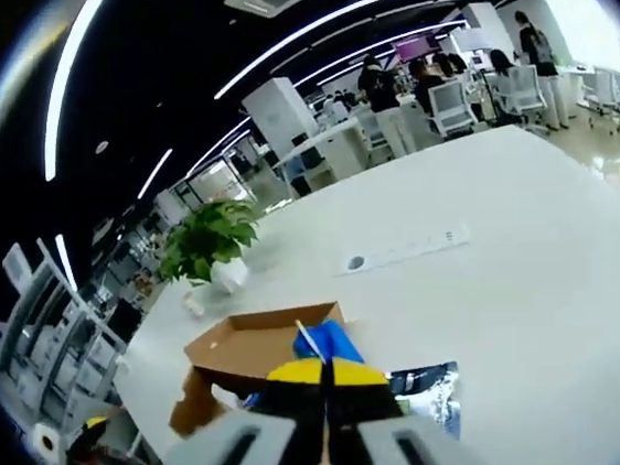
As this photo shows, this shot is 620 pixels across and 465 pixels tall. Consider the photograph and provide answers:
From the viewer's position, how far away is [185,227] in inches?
24.67

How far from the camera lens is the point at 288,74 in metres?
5.144

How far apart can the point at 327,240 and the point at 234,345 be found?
38.5 centimetres

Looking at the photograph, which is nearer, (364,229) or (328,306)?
(328,306)

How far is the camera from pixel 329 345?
0.375ft

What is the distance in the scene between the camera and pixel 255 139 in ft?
18.973

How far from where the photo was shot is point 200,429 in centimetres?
30.6

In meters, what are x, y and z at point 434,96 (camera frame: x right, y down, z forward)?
(1.163, -1.364, 1.744)

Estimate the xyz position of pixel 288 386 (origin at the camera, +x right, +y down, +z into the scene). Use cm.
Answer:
(-0.9, 5.7, 7.3)

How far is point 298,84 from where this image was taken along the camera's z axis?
5.560 m

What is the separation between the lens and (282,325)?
0.440 metres

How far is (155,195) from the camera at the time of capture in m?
5.748

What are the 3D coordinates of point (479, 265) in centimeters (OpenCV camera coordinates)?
(28.3, 5.0, 31.2)

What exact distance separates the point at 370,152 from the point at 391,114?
0.906 m

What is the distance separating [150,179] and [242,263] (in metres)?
5.887

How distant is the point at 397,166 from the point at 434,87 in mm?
1676

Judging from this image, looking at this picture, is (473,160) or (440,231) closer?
(440,231)

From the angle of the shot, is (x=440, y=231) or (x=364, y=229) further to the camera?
(x=364, y=229)

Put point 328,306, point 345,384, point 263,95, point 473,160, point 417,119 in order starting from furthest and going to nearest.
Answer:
point 263,95 > point 417,119 > point 473,160 > point 328,306 > point 345,384

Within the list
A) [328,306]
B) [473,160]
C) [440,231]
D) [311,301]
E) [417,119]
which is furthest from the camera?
[417,119]

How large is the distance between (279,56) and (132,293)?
626.7 cm

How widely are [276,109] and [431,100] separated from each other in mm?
4155

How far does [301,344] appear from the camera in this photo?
12.0 centimetres
